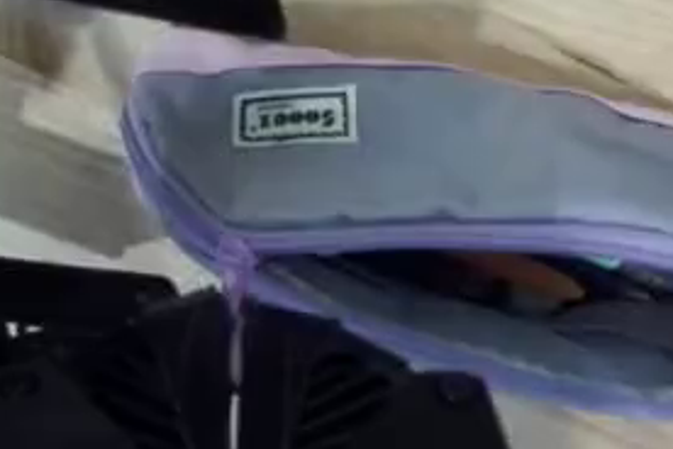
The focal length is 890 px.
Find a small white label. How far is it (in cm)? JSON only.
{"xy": [281, 115], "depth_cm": 28.1}
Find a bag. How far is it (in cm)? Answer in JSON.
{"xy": [525, 228], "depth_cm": 24.3}
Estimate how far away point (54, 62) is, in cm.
33.7
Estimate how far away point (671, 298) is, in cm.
31.5
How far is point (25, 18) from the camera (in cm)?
33.1
